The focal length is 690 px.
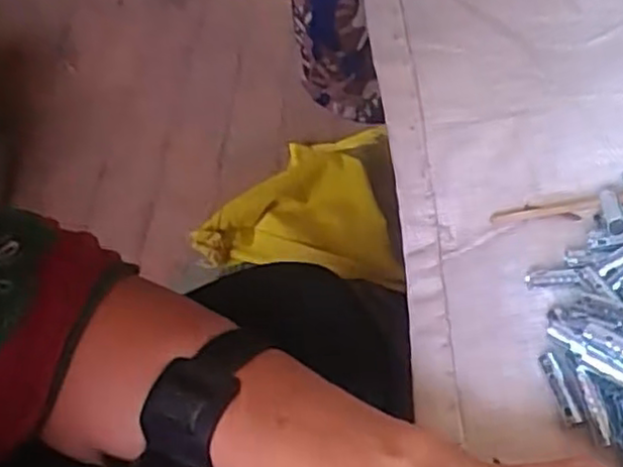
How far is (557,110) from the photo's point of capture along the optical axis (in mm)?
381

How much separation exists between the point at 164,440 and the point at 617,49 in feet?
0.944

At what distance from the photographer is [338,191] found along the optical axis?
1.053 meters

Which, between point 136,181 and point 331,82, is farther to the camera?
point 136,181

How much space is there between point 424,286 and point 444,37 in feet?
0.460

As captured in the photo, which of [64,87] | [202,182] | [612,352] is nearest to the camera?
[612,352]

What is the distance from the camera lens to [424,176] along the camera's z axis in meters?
0.414

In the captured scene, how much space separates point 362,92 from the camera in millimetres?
512

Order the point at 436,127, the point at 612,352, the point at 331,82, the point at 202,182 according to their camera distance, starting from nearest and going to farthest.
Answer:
the point at 612,352 → the point at 436,127 → the point at 331,82 → the point at 202,182

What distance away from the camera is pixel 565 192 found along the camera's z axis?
16.10 inches

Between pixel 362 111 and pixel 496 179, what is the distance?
15.0 cm

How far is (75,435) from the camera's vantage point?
0.338 metres

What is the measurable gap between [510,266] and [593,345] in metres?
0.084

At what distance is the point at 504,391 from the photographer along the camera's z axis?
0.341 m

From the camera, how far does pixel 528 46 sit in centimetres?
34.8

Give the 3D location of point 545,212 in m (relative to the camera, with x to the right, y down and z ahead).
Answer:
(0.141, -0.013, 0.404)

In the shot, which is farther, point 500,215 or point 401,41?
point 500,215

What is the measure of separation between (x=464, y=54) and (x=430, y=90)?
3.0 centimetres

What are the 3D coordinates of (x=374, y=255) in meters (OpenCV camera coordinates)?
(0.091, 0.032, 0.996)

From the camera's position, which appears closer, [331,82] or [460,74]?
[460,74]

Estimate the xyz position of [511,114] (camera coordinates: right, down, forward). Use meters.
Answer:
(0.115, -0.069, 0.388)

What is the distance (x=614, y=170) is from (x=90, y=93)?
150.6 cm

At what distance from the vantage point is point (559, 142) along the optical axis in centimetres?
39.8
